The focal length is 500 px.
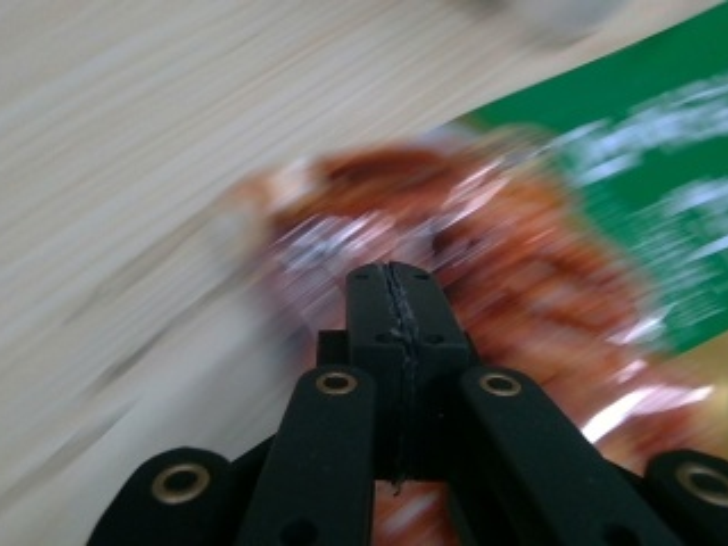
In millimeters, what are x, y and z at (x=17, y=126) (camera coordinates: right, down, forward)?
(-127, -54, 174)

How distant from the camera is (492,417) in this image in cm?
6.5

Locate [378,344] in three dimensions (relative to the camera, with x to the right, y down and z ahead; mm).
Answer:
(2, 11, 77)

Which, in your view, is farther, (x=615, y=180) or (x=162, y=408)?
(x=615, y=180)

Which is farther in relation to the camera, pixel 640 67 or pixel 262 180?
pixel 640 67

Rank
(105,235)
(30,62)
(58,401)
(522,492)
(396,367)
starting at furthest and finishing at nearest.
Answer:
1. (30,62)
2. (105,235)
3. (58,401)
4. (396,367)
5. (522,492)

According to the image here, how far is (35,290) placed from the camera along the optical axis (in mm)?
150

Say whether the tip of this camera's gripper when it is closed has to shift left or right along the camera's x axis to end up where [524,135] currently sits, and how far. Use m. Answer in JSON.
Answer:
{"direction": "right", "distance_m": 0.053}

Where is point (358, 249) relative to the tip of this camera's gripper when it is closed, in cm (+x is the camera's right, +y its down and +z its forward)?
(-0.6, -1.4, 1.9)

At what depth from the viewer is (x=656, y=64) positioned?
0.643 ft

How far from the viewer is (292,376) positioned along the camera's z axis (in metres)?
0.143

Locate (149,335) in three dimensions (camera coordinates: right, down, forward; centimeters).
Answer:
(-6.5, 1.9, 14.5)

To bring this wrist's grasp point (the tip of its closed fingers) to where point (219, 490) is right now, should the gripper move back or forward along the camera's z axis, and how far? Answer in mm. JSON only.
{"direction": "back", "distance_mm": 60}

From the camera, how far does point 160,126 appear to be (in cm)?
17.7

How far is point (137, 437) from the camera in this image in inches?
5.26

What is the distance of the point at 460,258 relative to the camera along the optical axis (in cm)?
13.1

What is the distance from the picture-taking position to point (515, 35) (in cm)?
20.1

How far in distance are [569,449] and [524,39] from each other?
0.609ft

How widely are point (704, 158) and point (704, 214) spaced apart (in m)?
0.024

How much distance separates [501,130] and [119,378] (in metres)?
0.152

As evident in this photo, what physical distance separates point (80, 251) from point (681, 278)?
193 mm

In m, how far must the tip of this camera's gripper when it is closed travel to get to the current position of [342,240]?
0.031

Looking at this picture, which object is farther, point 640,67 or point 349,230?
point 640,67

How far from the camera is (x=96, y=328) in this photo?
145 mm

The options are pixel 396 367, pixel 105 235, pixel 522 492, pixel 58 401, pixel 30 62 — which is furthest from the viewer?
pixel 30 62

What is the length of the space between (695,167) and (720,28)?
7.3cm

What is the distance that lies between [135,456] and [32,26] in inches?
7.04
